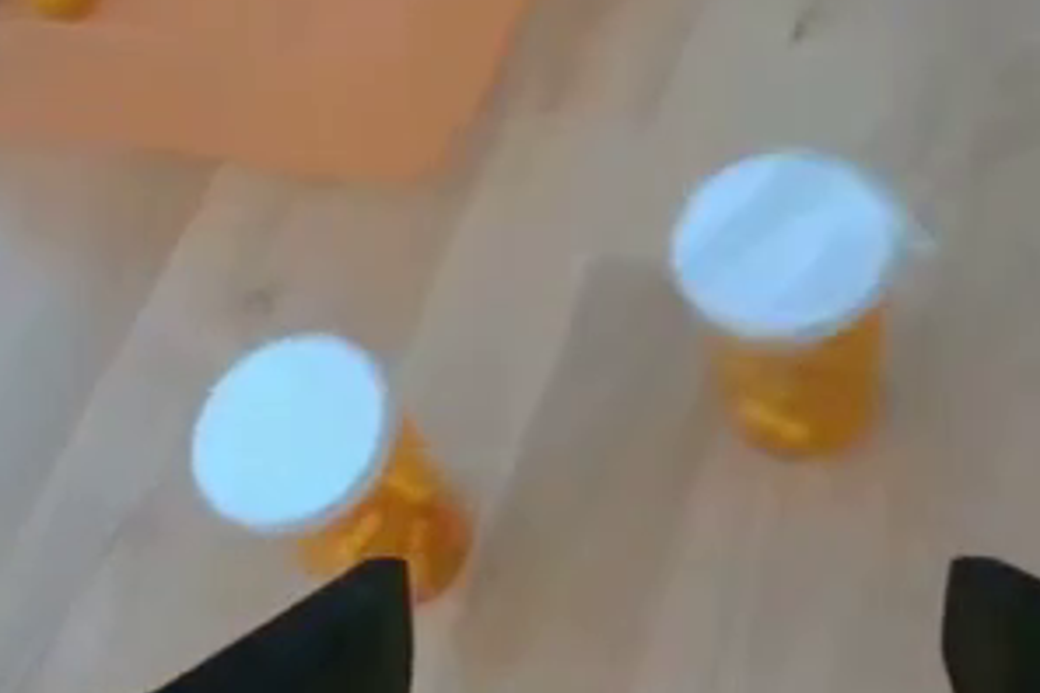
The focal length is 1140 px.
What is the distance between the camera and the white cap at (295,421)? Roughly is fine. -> ~0.24 metres.
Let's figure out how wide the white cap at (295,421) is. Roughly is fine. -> ~0.04 metres.
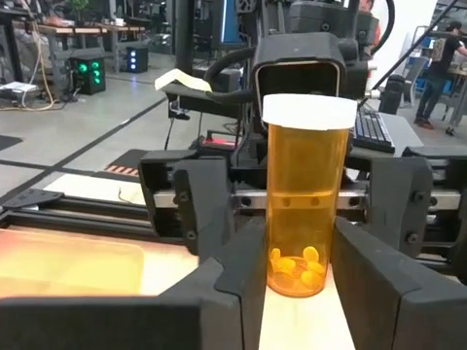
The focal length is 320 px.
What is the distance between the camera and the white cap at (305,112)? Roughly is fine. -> ~0.08 metres.
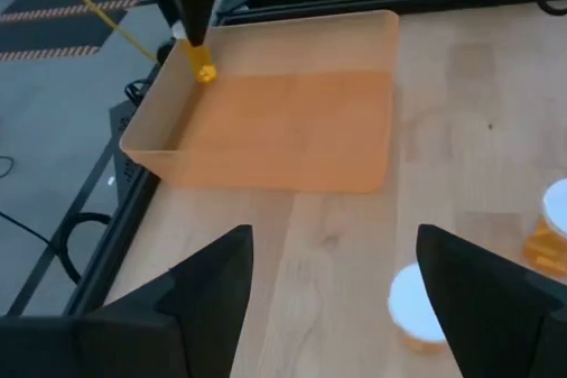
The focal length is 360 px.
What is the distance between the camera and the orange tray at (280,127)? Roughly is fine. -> ~0.40 metres.
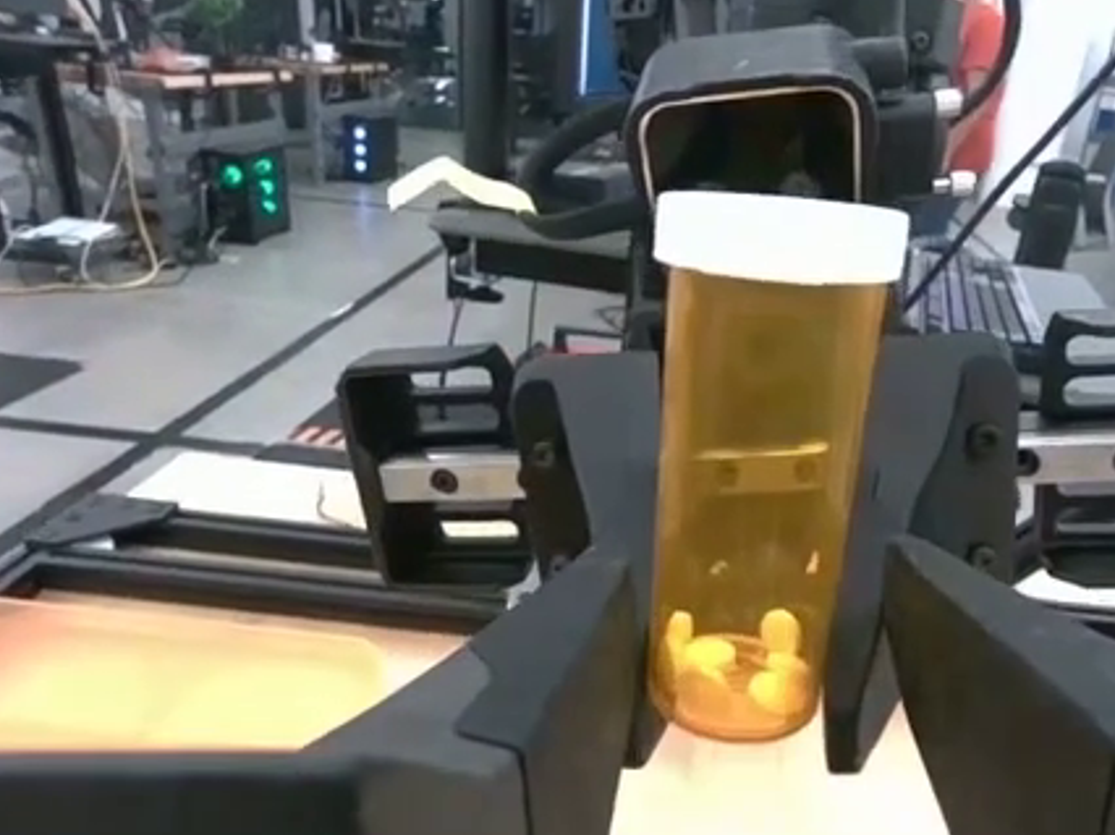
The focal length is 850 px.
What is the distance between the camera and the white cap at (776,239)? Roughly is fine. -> ~0.08 metres.
